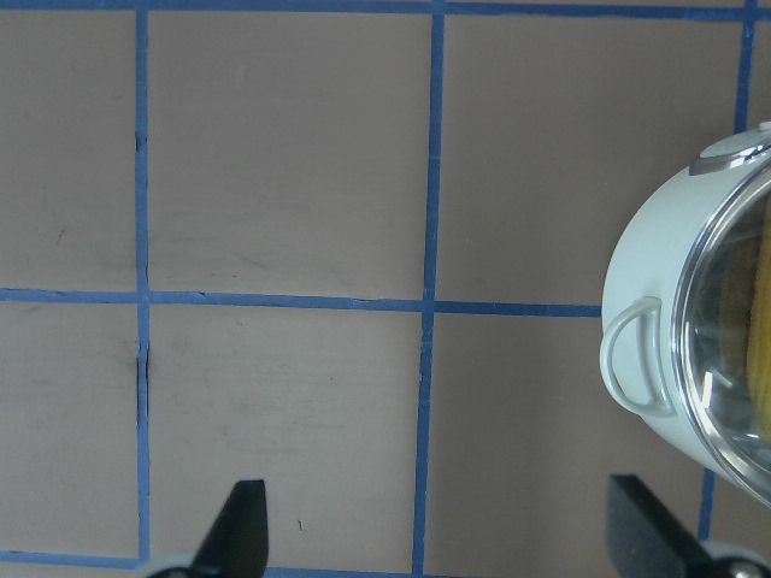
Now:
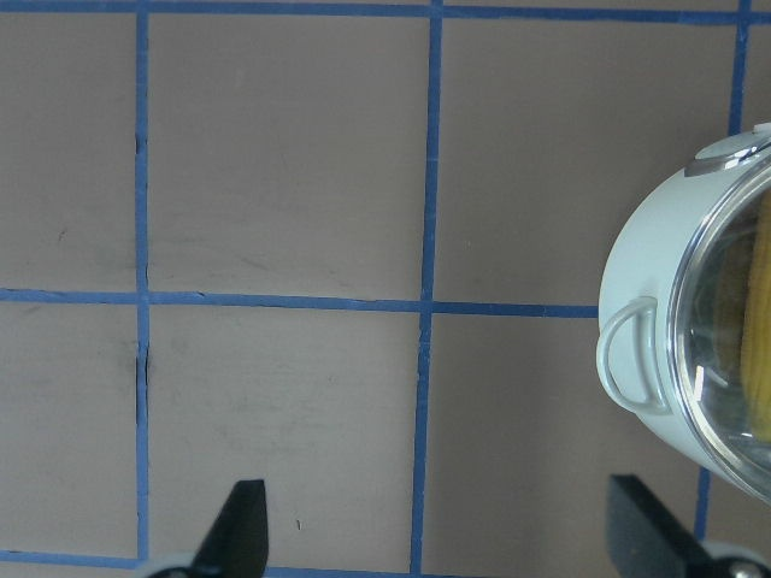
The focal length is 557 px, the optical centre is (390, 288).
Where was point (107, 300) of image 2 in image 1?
[108, 300]
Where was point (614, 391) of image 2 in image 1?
[618, 392]
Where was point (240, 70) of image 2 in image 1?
[240, 68]
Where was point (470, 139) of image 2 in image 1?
[472, 137]
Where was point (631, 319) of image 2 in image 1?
[635, 320]
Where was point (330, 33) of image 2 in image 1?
[331, 30]
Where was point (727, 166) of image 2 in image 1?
[732, 165]
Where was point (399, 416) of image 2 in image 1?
[401, 416]
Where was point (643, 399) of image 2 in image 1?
[647, 400]
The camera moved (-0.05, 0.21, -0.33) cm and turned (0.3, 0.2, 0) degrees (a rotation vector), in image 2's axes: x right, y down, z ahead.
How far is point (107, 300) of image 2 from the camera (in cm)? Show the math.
In image 1: (108, 300)
Lens distortion: small
Corrected for the turn = (108, 300) rotated by (-0.3, -0.2, 0) degrees = (106, 303)
Shift in y = 303 - 300 = 3 px, too small to triangulate
Depth ~ 47.1 cm
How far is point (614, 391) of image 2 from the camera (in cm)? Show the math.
In image 1: (618, 392)
Lens distortion: small
Corrected for the turn = (618, 392) rotated by (-0.3, -0.2, 0) degrees = (616, 395)
Shift in y = 395 - 391 = 4 px, too small to triangulate
Depth ~ 34.0 cm
